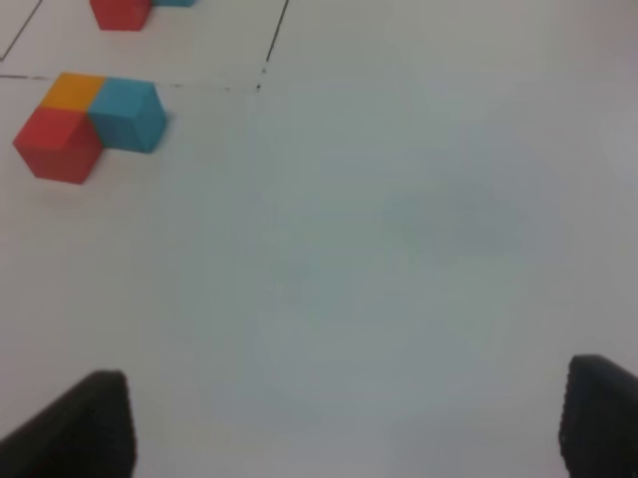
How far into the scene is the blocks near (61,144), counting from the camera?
0.433 m.

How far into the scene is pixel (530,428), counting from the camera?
0.345 m.

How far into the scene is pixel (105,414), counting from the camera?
0.106 m.

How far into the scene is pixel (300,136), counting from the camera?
0.484 m.

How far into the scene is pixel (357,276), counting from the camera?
0.405 m.

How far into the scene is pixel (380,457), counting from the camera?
0.336 m.

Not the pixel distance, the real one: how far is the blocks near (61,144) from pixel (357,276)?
0.229 m.

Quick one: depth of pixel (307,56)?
0.543 m.

